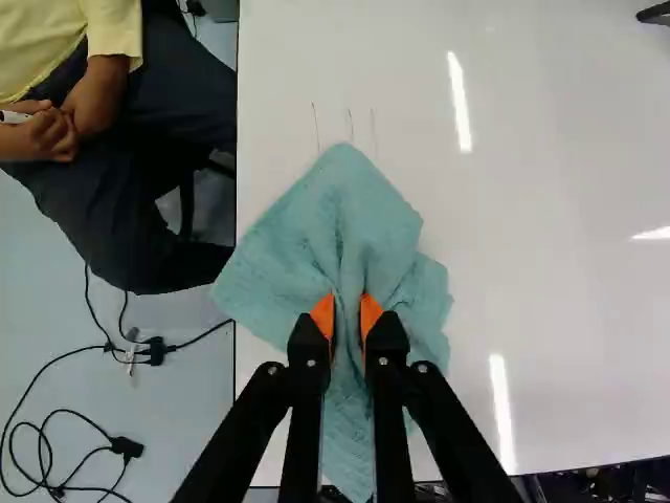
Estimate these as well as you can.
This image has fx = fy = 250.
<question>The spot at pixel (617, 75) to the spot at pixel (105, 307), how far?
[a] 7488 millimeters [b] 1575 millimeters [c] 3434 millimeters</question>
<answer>b</answer>
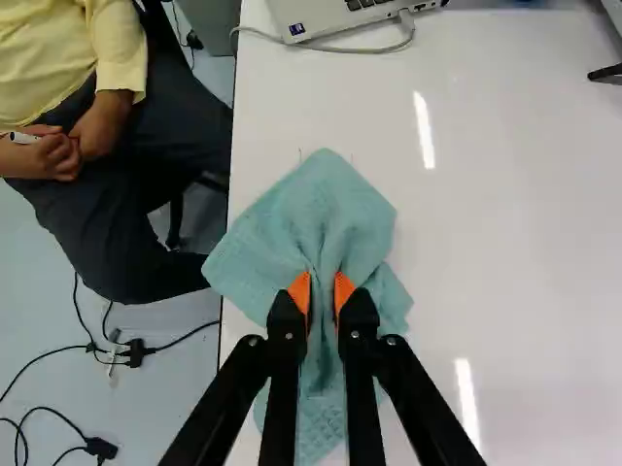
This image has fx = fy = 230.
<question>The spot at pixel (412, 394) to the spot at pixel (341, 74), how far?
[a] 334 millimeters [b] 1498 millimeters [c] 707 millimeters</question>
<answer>a</answer>
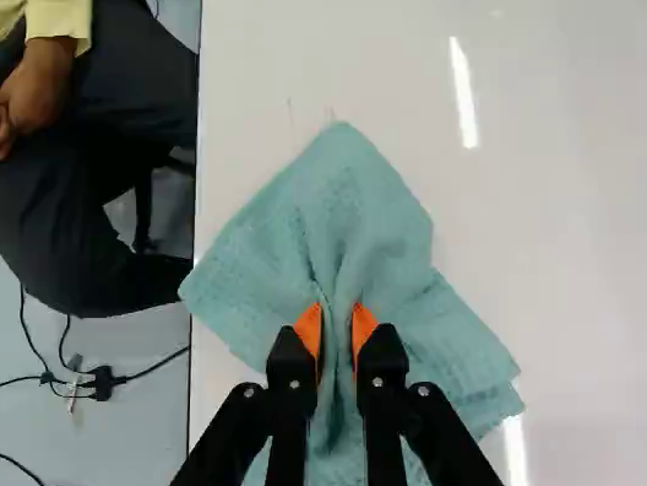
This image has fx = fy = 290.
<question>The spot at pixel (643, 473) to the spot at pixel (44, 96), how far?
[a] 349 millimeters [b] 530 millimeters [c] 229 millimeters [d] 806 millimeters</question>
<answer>d</answer>
